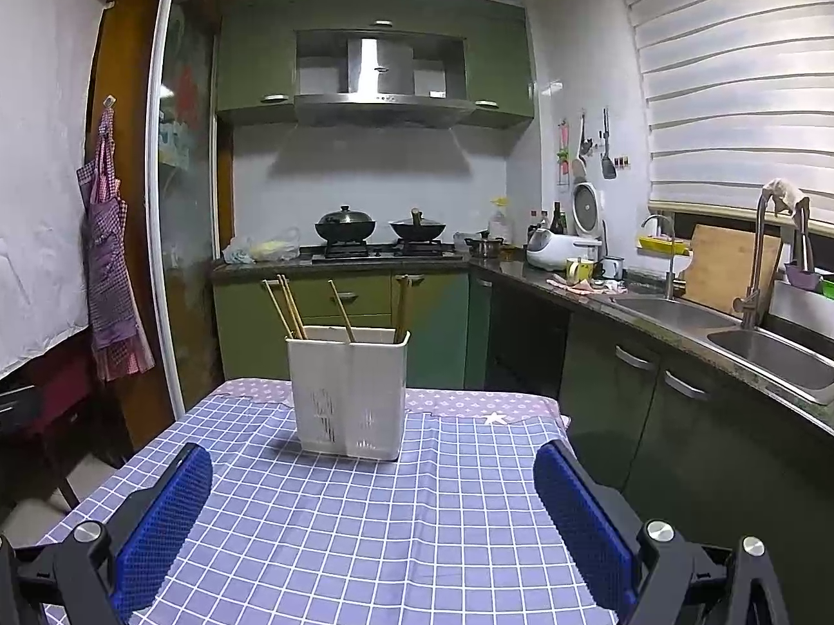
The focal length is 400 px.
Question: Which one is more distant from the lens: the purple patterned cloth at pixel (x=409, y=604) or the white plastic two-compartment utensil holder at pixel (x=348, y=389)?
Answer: white plastic two-compartment utensil holder

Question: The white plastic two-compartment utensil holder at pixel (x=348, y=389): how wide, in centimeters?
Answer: 13.8

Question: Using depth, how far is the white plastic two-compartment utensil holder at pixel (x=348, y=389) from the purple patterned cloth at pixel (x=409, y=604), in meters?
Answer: 0.256

